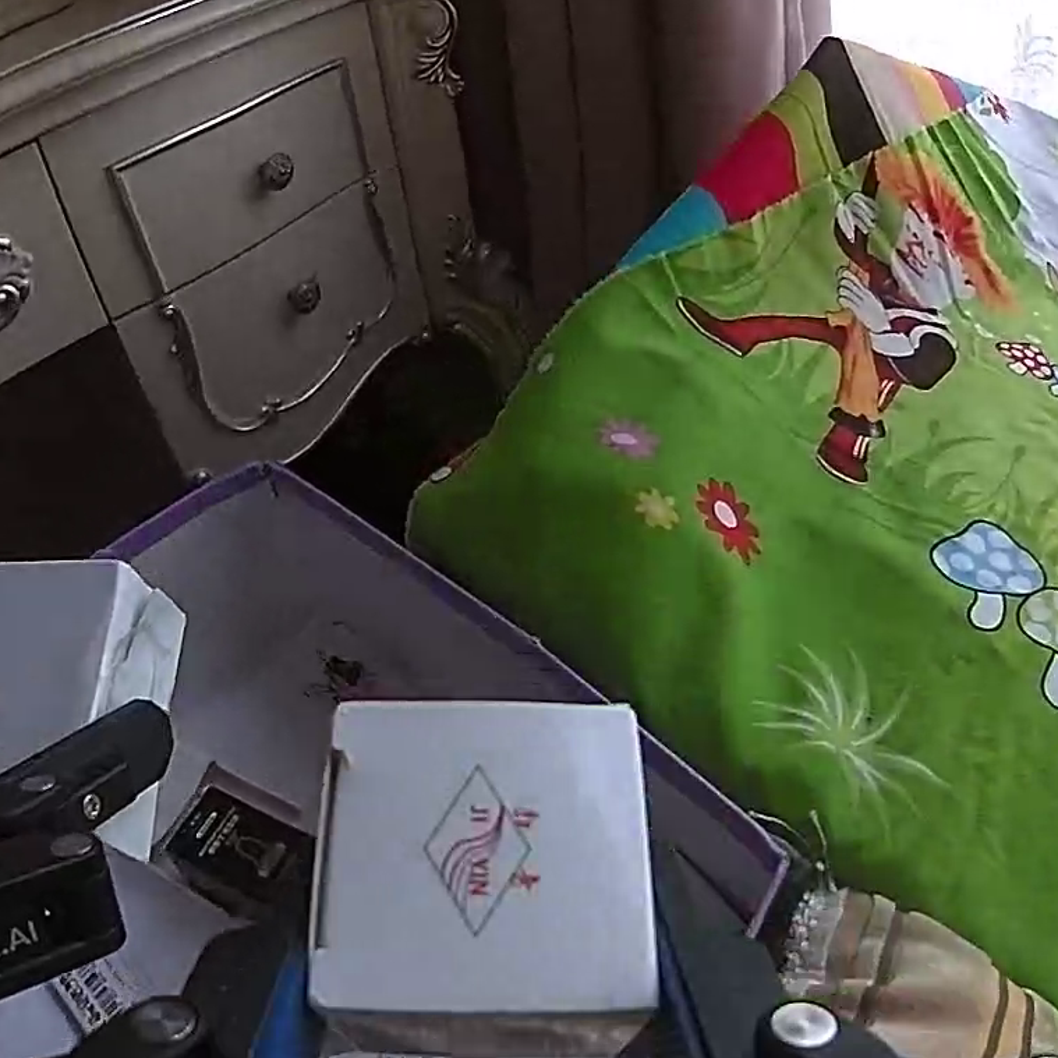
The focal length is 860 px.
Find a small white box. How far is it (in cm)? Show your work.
Location: (485, 848)
Edges: (315, 879), (650, 879)
Size in pixels = 650 − 315 = 335 px
Physical size ≈ 3.9 cm
Depth = focal length × physical size ÷ size in pixels = 860 × 3.9 ÷ 335 = 10.0 cm
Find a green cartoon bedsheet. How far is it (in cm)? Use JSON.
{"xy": [1043, 538], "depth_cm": 31.6}
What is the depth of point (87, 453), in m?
0.582
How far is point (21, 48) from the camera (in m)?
0.626
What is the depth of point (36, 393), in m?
0.527
